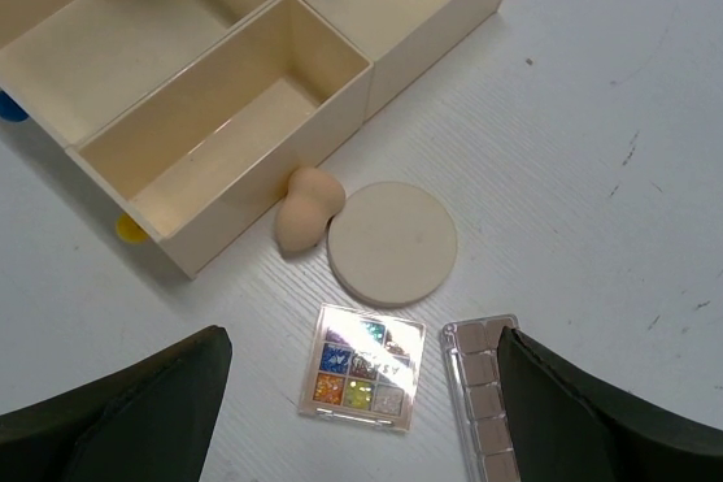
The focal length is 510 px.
(1) Would moving the gripper to the right take it toward the round cream puff at x=392, y=241?
Options: No | Yes
Solution: Yes
(2) Toward the brown palette at x=484, y=437: must the beige sponge at x=309, y=205 shift left or right in the frame?
Options: left | right
Solution: right
(3) Would a person carrying the multicoloured palette at x=364, y=367 over to the brown palette at x=484, y=437 have to move it toward the right or the left side of the photo?
Options: right | left
Solution: right
(4) Would the fingertips move past the round cream puff at x=392, y=241 with the gripper advancing 97 millimeters?
Options: No | Yes
Solution: No
